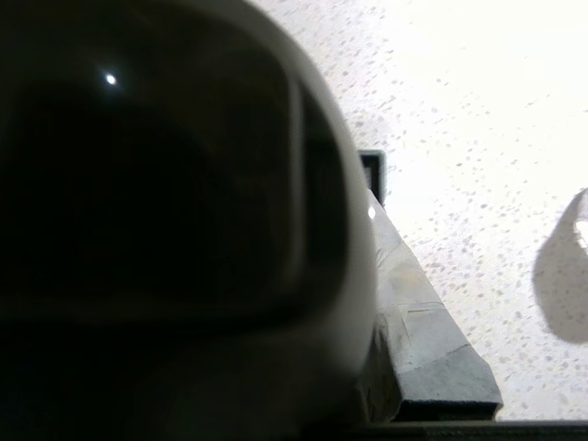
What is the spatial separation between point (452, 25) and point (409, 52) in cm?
4.1

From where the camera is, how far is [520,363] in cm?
25.4

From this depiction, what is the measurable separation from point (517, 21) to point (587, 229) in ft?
0.544

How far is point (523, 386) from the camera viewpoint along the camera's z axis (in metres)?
0.250

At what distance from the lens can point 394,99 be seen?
299 millimetres

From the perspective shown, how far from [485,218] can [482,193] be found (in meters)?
0.017

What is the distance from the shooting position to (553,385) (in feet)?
0.816

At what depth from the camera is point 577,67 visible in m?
0.298

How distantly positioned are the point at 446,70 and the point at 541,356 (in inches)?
8.21

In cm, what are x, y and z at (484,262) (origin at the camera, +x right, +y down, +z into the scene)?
(12.7, 2.8, 26.9)

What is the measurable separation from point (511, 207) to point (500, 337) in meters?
0.088

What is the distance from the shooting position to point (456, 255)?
0.889 ft

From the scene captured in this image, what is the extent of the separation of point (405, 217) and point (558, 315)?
113 millimetres

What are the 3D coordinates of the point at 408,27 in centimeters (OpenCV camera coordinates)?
(9.0, -15.1, 31.2)

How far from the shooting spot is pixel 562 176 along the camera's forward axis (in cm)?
28.0

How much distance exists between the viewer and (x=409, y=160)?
11.32 inches

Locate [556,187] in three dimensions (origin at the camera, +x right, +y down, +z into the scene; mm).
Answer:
(180, -22, 278)

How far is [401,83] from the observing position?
0.988 feet
